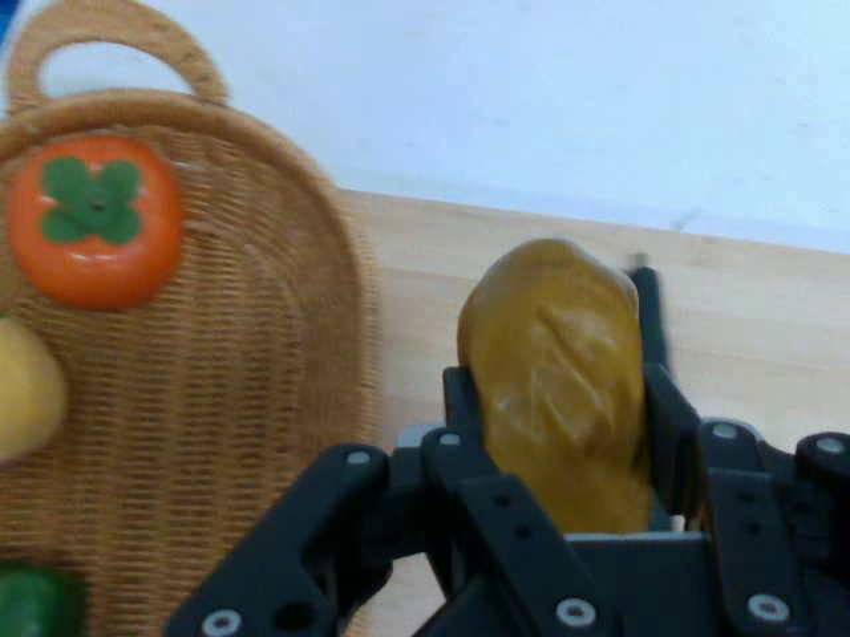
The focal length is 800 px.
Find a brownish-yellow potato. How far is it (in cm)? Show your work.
Location: (558, 385)
Endpoints: (478, 393), (642, 382)
Apparent span = sqrt((642 - 478)^2 + (393 - 382)^2) = 164 px
Physical span: about 3.7 cm
Distance = focal length * physical span / apparent span = 800 * 3.7 / 164 = 18.0 cm
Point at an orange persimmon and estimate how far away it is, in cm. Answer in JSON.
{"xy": [93, 219], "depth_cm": 38.9}
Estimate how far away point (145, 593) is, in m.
0.41
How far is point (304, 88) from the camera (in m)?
0.50
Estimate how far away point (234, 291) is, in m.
0.45
